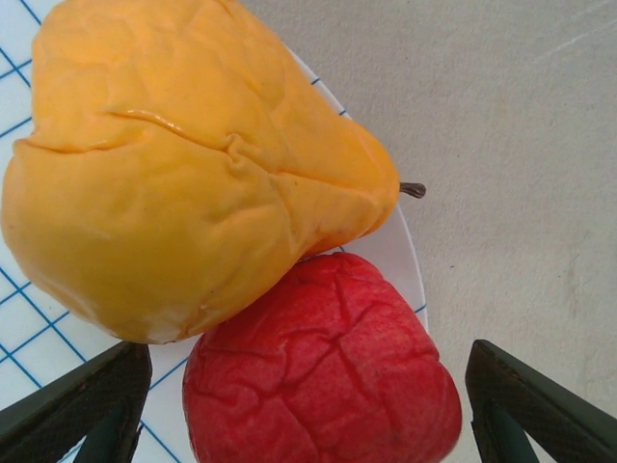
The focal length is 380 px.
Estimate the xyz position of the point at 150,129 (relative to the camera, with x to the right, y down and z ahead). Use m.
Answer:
(-0.022, -0.014, 0.053)

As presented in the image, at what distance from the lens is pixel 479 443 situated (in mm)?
85

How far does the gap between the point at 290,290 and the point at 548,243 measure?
0.132 m

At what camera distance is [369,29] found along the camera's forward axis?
0.447 feet

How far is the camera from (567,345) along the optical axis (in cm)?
16.3

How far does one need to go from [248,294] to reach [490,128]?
0.130m

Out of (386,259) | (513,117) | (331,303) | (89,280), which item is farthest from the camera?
(513,117)

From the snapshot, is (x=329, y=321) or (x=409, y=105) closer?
(x=329, y=321)

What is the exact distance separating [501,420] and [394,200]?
55mm

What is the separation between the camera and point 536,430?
2.72 inches

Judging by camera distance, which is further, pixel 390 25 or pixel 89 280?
pixel 390 25

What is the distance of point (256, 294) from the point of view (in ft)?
0.226

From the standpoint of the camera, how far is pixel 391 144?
13.9 cm

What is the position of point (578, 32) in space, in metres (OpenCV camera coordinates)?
(0.118, -0.085, 0.164)

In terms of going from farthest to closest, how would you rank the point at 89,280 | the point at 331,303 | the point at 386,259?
1. the point at 386,259
2. the point at 331,303
3. the point at 89,280

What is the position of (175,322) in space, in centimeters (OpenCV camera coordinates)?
(-2.2, 1.6, 6.3)

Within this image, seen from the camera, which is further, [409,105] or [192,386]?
[409,105]

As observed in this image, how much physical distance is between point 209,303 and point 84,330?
67mm

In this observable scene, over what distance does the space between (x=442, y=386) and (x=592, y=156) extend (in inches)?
5.80

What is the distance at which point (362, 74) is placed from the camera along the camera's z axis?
0.445ft

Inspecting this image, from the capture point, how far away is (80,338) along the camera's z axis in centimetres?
10.7

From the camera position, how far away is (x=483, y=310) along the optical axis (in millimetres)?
151

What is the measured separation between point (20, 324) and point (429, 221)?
0.441 ft
